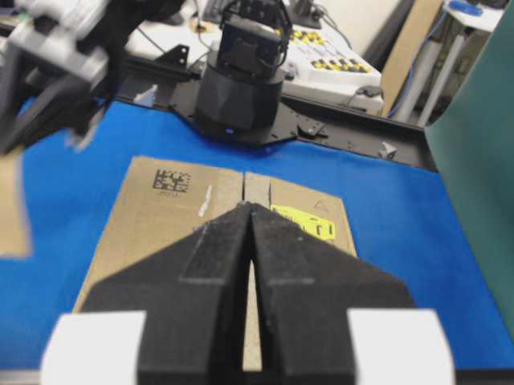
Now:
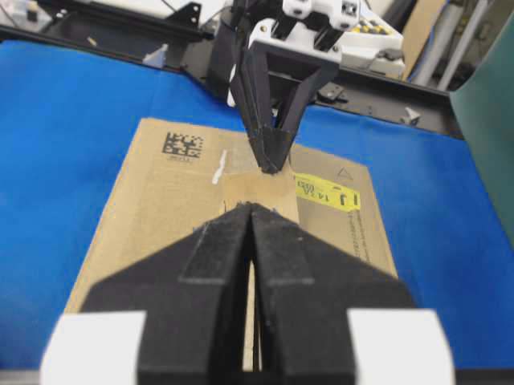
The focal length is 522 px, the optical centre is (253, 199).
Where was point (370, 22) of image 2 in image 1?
[350, 60]
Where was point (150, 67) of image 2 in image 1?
[141, 106]
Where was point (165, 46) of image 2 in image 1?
[155, 86]
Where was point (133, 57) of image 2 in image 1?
[125, 97]
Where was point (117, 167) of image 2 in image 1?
[109, 201]
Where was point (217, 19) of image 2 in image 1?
[204, 60]
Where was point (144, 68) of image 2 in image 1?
[135, 107]
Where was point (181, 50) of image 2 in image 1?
[170, 89]
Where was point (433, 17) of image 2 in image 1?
[412, 53]
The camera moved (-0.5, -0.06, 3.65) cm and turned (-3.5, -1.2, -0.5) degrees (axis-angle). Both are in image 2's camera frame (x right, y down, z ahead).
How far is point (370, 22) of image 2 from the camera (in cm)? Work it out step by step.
Same point in image 1: (350, 60)
Lens distortion: small
Without the rotation = (350, 60) rotated by (3.5, 1.2, 0.5) degrees = (365, 26)
Disparity in x = 365 - 370 = -5 px, too small to triangulate
Depth by eye ≈ 126.2 cm
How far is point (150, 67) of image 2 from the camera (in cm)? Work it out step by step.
Same point in image 1: (141, 106)
Lens distortion: small
Without the rotation = (141, 106) rotated by (3.5, 1.2, 0.5) degrees = (152, 72)
Disparity in y = 72 - 67 = 5 px, too small to triangulate
Depth by eye ≈ 74.1 cm
